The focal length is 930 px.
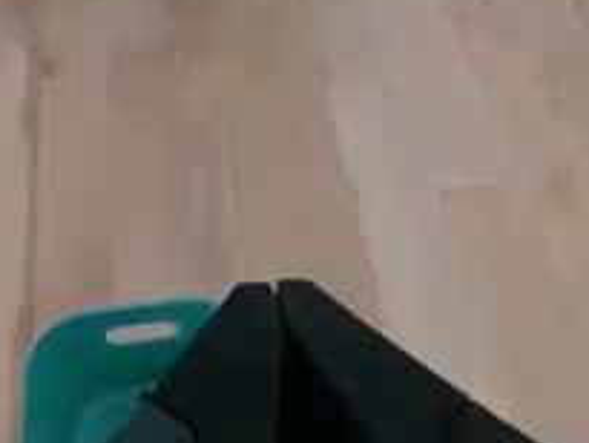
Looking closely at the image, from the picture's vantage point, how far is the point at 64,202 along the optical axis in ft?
1.792

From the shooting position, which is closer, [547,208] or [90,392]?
[90,392]

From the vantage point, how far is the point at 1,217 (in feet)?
1.769

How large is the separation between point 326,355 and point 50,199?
0.488 metres

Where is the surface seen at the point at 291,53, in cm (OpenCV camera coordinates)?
(-0.3, -11.3, 62.2)

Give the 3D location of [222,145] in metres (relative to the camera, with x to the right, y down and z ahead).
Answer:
(-0.046, -0.047, 0.571)

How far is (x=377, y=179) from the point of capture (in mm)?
551

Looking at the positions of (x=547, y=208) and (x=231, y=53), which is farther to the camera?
(x=231, y=53)

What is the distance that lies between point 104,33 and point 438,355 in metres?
0.330

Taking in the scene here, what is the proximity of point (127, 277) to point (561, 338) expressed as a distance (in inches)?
8.92

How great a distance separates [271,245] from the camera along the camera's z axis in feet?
1.716

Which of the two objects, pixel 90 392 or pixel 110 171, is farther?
pixel 110 171

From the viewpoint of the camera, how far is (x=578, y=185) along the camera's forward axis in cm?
54.4

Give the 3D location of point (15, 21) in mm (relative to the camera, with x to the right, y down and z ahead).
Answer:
(-205, -147, 657)

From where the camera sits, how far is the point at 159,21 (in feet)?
2.133

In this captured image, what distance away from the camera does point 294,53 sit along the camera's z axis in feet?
2.041

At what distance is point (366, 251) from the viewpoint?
519 mm

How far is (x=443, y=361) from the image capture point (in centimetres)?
47.7

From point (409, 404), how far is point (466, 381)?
1.332 feet

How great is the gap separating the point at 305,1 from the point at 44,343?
340mm

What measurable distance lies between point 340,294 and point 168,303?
101 mm

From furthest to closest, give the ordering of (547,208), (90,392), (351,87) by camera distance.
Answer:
(351,87), (547,208), (90,392)

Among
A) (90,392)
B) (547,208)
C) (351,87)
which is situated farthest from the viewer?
(351,87)
